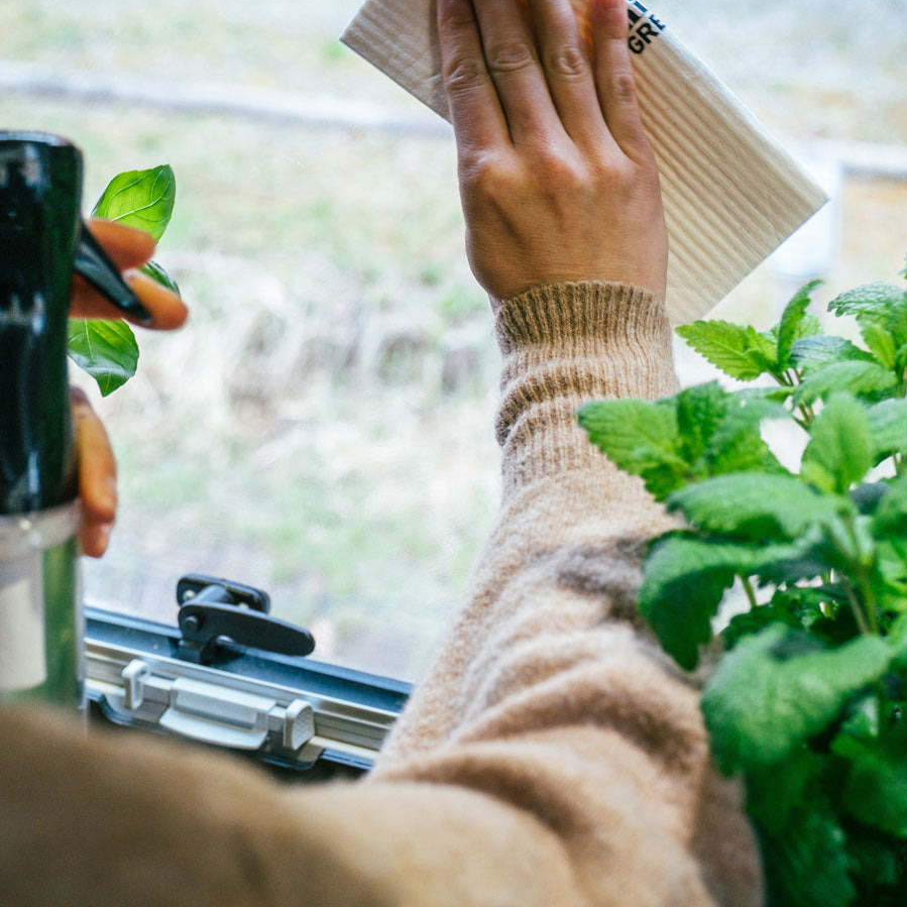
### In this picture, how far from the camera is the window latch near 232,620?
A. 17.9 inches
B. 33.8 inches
B

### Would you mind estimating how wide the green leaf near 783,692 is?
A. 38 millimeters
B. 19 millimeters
A

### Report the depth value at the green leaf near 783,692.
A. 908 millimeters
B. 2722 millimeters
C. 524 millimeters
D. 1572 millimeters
C

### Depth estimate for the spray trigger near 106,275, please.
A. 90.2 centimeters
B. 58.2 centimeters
B

